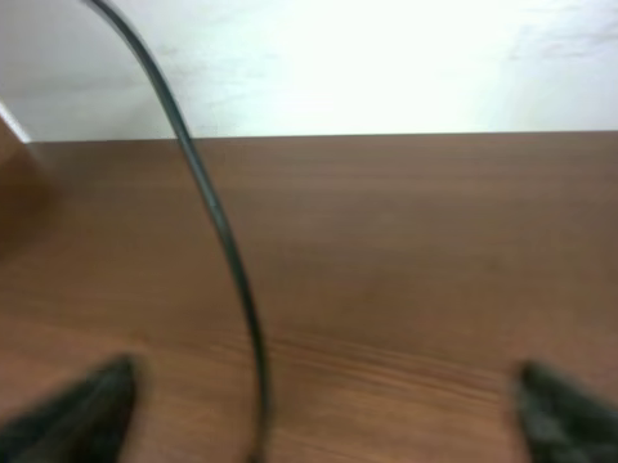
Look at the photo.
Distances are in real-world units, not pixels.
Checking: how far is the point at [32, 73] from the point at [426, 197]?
Somewhere around 81.7 cm.
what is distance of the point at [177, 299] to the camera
I'd say 53.5 cm.
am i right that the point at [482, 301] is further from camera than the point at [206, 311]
nope
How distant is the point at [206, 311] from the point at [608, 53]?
Just about 59.0 cm.
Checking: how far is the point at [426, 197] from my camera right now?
55.7 cm or so.
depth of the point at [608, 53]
Roughly 49.8 cm from the viewpoint.
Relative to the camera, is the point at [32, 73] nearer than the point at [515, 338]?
nope
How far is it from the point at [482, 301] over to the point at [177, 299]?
Roughly 36.3 cm in a straight line.
